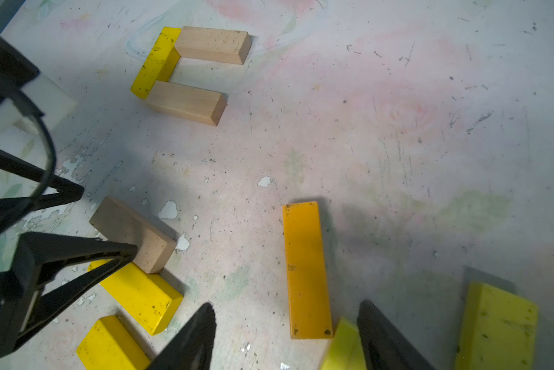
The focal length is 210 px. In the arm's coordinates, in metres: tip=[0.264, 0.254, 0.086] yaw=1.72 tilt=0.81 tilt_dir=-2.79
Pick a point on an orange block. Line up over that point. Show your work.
Orange block: pixel (303, 256)
Where the gripper would land: (298, 294)
Error right in the image ≈ 0.005 m
Error up in the image ≈ 0.025 m
Image right, in the arm's axes = (cos(yaw), sin(yaw)) = (cos(1.72), sin(1.72)) = (-0.149, 0.989)
Image up, in the arm's axes = (-sin(yaw), cos(yaw)) = (-0.989, -0.149)
Move = error right × image right + error up × image up = 0.005 × (-0.149, 0.989) + 0.025 × (-0.989, -0.149) = (-0.025, 0.001) m
Goal = tip + move = (0.264, 0.254) + (-0.025, 0.001) = (0.239, 0.255) m
Distance to move = √((-0.025)² + 0.001²) = 0.025 m
Lined up to begin with (within 0.02 m)? 0.025 ≥ 0.02, so no
